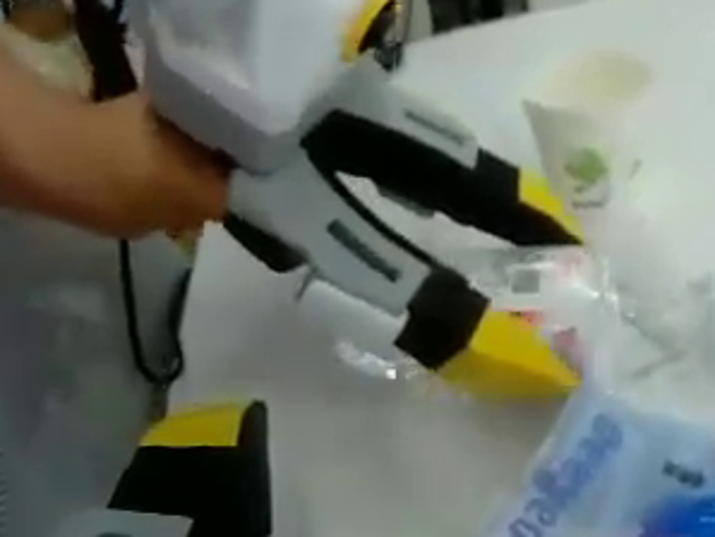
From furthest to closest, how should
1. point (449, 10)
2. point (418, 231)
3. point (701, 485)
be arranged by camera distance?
point (449, 10), point (418, 231), point (701, 485)

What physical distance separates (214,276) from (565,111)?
0.255 meters

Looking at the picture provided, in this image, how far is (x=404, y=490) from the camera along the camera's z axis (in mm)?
198

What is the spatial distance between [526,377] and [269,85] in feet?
0.382

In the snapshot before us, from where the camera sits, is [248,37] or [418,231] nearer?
[248,37]

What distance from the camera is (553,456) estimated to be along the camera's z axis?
161 mm

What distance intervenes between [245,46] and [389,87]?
3.46 inches

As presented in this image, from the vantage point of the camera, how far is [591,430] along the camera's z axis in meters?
0.164

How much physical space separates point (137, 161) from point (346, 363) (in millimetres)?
145

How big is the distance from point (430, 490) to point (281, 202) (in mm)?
127

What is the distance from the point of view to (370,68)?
0.191 metres

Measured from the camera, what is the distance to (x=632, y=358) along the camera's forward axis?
0.176 meters

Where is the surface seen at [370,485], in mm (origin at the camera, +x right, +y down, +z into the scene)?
(0, 92, 205)

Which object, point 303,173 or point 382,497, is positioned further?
point 382,497

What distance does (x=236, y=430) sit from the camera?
0.106 metres

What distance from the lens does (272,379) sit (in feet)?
0.877

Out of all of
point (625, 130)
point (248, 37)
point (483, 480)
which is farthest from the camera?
point (625, 130)

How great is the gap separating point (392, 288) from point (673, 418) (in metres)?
0.120

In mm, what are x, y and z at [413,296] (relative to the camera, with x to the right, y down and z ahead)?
(17, 8, 154)

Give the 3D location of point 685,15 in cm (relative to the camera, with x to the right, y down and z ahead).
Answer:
(34.4, -27.5, 41.7)

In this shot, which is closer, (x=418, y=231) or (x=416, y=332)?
(x=416, y=332)

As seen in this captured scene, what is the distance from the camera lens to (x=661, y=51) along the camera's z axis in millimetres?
373

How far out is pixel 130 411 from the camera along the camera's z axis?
0.955 feet
